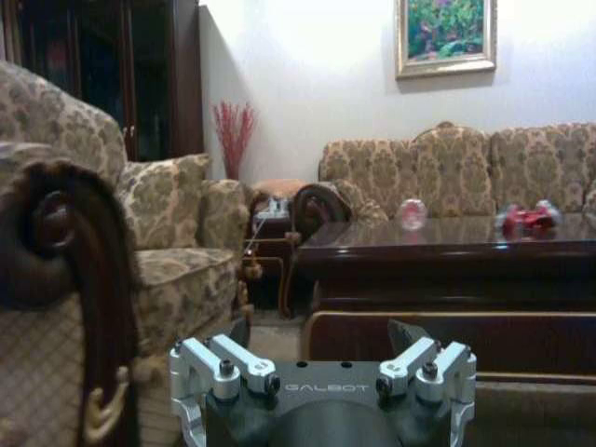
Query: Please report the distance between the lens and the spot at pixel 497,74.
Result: 2.57 m
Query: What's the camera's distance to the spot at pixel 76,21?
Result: 2.73 m
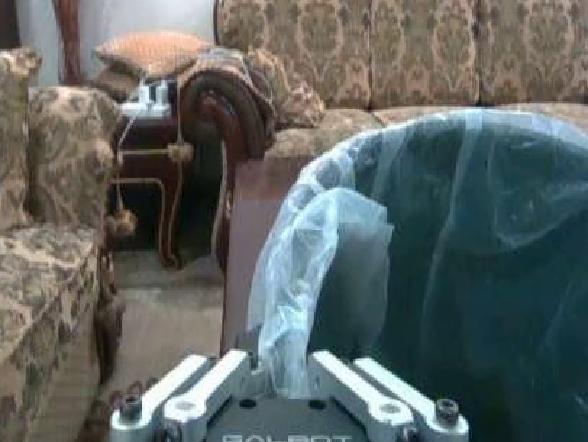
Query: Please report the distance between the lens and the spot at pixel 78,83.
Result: 2.45 m
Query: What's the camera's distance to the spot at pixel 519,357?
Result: 0.28 m
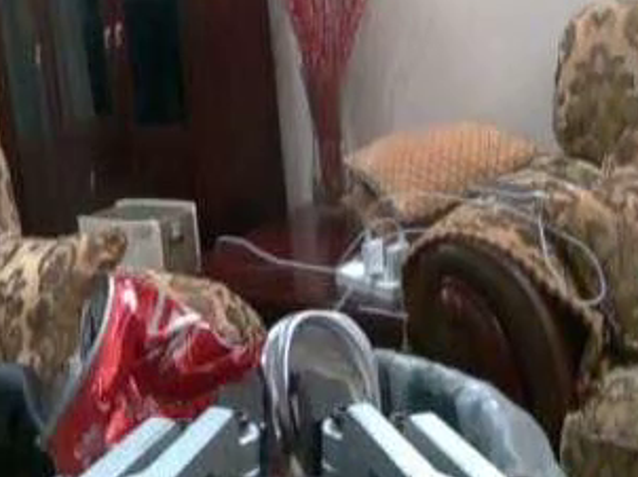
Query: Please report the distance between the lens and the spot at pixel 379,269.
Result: 1.75 m
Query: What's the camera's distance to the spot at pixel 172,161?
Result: 2.67 m
